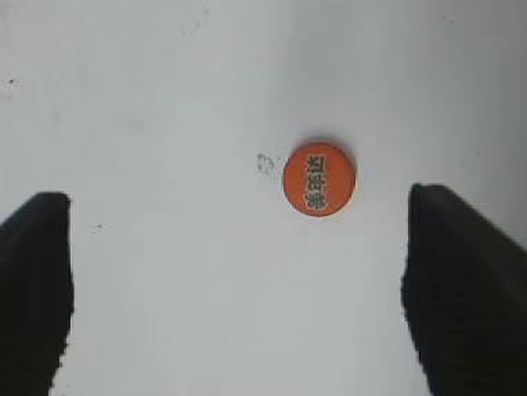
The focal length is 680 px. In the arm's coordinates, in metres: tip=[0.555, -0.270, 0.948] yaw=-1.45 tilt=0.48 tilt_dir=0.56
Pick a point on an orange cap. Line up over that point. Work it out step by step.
Orange cap: at (318, 173)
Going straight down, the gripper lands at: (314, 165)
Gap right in the image ≈ 0.002 m
Gap up in the image ≈ -0.003 m
Image right, in the arm's axes = (cos(yaw), sin(yaw)) = (cos(-1.45), sin(-1.45)) = (0.121, -0.993)
Image up, in the arm's axes = (-sin(yaw), cos(yaw)) = (0.993, 0.121)
Move = gap right × image right + gap up × image up = 0.002 × (0.121, -0.993) + (-0.003) × (0.993, 0.121) = (-0.003, -0.002) m
New position = tip + move = (0.555, -0.270) + (-0.003, -0.002) = (0.552, -0.272) m
Length of the move = √((-0.003)² + (-0.002)²) = 0.004 m
Lined up to begin with (within 0.02 m)? 0.004 < 0.02, so yes
